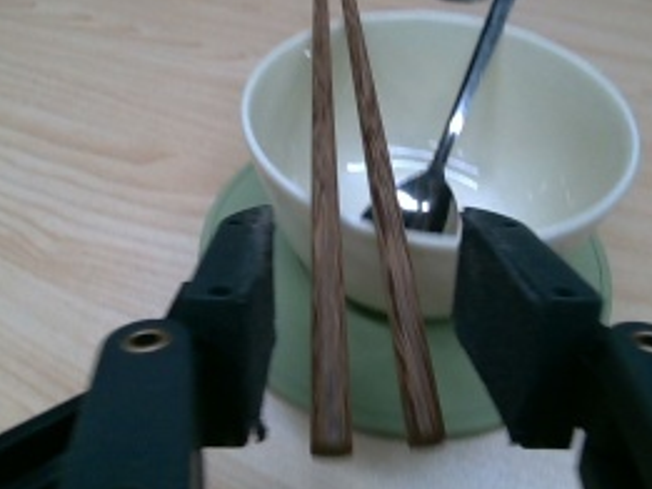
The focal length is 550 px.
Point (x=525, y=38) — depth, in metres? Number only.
0.199
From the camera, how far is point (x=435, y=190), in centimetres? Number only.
19.3
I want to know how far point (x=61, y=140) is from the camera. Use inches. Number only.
10.5
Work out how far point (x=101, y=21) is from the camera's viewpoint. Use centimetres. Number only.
35.2
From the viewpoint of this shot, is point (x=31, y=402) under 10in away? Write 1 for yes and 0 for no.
1
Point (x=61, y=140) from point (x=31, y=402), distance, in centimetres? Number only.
14.3
